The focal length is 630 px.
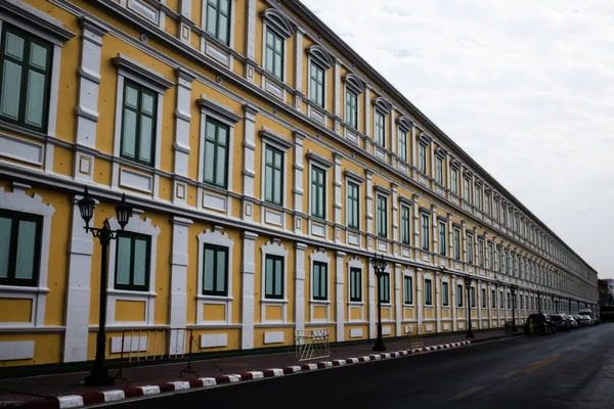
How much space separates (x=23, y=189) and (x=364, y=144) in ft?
62.4

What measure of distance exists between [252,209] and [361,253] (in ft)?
28.6

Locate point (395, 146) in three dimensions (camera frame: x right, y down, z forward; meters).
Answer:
(4.79, -3.13, 33.94)

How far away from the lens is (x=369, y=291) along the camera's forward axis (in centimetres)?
2909

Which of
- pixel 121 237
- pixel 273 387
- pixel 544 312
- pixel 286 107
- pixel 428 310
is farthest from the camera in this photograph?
pixel 544 312

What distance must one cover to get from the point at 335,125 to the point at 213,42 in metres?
8.74

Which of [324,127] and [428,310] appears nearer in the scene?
[324,127]

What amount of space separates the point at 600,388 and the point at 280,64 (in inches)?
613

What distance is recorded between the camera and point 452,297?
4094 centimetres

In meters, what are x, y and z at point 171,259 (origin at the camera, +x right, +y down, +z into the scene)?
(-3.76, 1.52, 17.39)

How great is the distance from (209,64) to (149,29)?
253cm

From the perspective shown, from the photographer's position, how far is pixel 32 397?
10133 mm

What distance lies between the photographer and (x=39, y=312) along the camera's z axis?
1354 centimetres

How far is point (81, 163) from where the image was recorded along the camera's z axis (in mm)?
14844

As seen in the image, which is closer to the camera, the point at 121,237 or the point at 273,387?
the point at 273,387

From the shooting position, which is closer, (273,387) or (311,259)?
(273,387)

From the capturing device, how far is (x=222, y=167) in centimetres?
1998

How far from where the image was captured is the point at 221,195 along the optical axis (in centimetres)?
1970

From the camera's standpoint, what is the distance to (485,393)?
1198 cm

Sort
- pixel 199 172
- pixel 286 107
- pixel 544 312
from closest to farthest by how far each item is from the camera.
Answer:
1. pixel 199 172
2. pixel 286 107
3. pixel 544 312

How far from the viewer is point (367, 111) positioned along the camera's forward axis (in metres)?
30.7

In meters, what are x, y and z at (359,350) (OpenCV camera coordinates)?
(2.03, 5.62, 24.16)

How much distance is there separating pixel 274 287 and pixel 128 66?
949 centimetres
